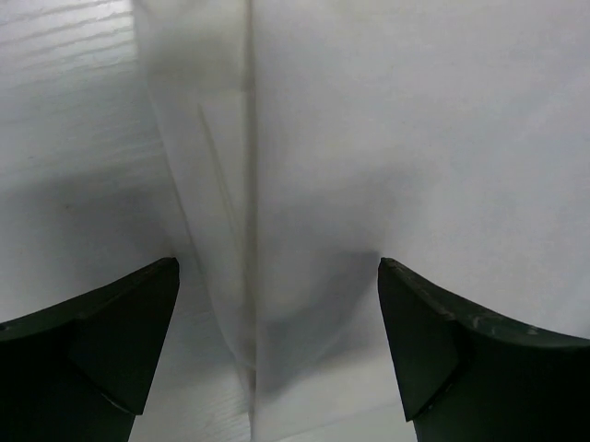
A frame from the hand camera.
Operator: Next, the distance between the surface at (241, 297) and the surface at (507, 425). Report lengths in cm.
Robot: 12.3 centimetres
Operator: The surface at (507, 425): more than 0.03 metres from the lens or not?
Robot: Yep
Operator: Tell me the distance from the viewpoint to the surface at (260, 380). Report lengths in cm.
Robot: 19.6 centimetres
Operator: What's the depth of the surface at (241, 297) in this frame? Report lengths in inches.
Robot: 6.7 inches
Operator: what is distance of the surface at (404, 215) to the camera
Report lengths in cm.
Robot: 18.0 centimetres
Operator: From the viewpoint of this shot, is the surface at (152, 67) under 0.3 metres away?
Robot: Yep
